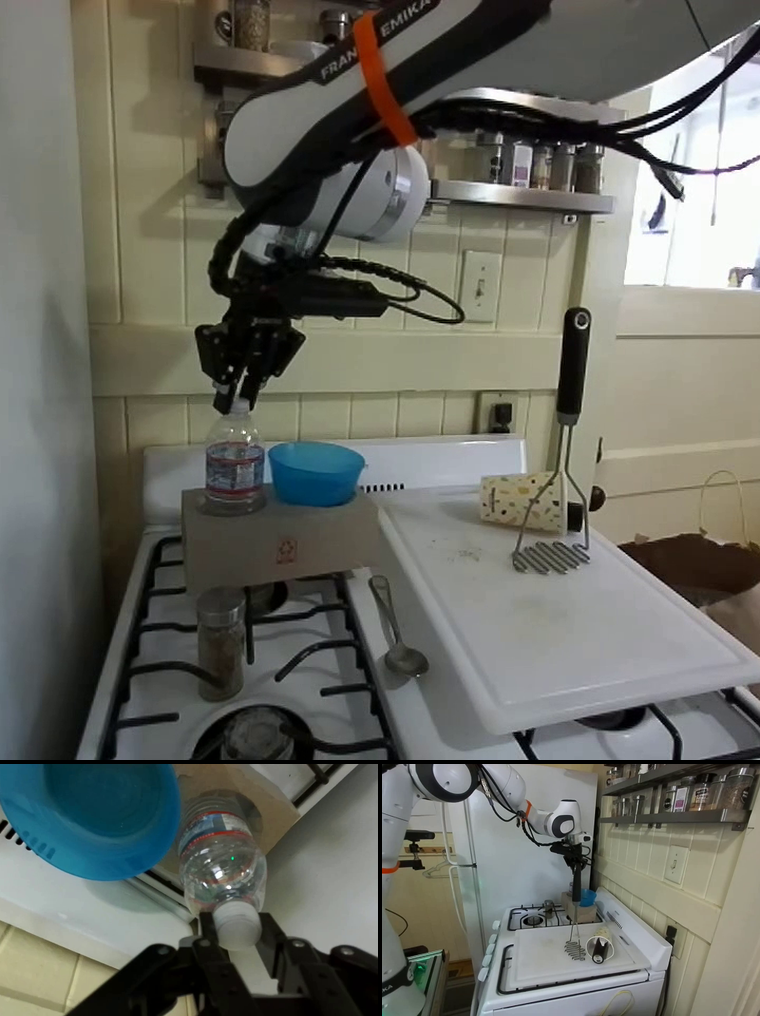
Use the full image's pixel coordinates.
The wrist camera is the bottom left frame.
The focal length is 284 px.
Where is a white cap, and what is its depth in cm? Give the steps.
Location: (237, 927)
Edges: (232, 900), (243, 950)
Size in pixels = sqrt((243 - 232)^2 + (950 - 900)^2) = 51 px
Physical size ≈ 2.9 cm
Depth = focal length * physical size / size in pixels = 284 * 2.9 / 51 = 16.1 cm
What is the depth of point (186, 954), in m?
0.13
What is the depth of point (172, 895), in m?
0.41
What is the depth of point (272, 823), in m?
0.25
